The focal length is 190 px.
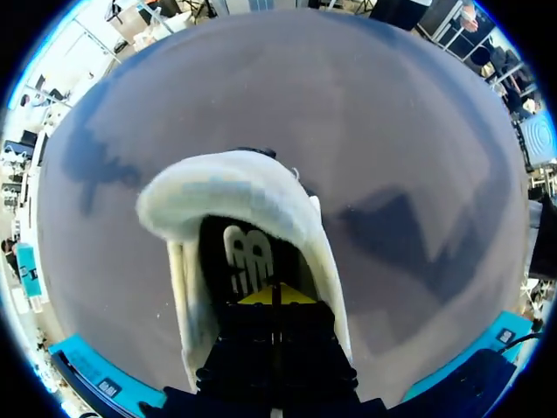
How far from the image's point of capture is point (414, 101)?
15.5cm

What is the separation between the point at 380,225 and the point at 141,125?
29.0 centimetres

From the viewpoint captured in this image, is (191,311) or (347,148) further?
(347,148)

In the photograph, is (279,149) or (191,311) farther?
(279,149)

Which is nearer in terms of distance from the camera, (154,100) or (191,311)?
(191,311)

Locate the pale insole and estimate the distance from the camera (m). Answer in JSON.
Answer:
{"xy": [246, 256], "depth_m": 0.107}

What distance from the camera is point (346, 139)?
6.10 inches

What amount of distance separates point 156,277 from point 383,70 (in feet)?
1.194

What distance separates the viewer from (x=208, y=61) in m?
0.168

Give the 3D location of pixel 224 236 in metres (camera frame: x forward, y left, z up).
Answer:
(0.101, 0.031, -0.016)

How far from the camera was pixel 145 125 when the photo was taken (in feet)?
0.545

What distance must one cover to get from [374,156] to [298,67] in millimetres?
128

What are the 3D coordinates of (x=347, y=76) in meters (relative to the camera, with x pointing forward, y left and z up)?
(0.159, -0.078, 0.151)

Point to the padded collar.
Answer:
(236, 186)

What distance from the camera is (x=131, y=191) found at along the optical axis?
161mm

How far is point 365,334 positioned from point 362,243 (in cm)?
10.0

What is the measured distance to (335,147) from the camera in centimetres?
15.5

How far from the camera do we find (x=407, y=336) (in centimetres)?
13.8

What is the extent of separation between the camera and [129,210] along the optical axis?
16.0cm
